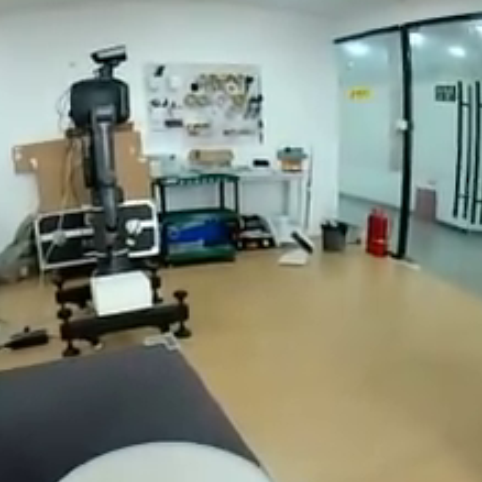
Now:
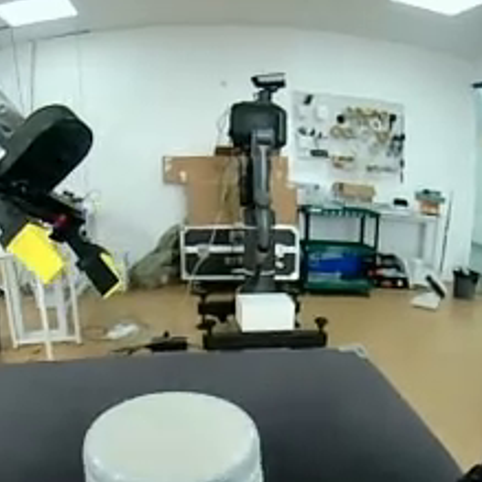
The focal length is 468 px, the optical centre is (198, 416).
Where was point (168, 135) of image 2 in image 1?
[18, 123]
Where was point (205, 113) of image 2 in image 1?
[54, 96]
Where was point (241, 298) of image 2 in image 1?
[95, 281]
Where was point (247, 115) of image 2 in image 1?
[87, 93]
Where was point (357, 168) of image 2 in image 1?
[214, 134]
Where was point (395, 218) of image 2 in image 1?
[255, 180]
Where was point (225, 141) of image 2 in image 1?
[67, 123]
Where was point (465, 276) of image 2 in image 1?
[333, 228]
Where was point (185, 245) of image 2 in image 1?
[41, 234]
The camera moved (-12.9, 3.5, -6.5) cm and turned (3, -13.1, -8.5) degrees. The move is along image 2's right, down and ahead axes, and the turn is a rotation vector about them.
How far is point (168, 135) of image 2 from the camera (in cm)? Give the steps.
Match in image 1: (18, 123)
Lens distortion: too large to triangulate
Depth by eye ≈ 355.2 cm
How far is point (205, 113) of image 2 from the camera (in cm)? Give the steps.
Match in image 1: (54, 96)
Lens distortion: too large to triangulate
Depth by eye ≈ 347.0 cm
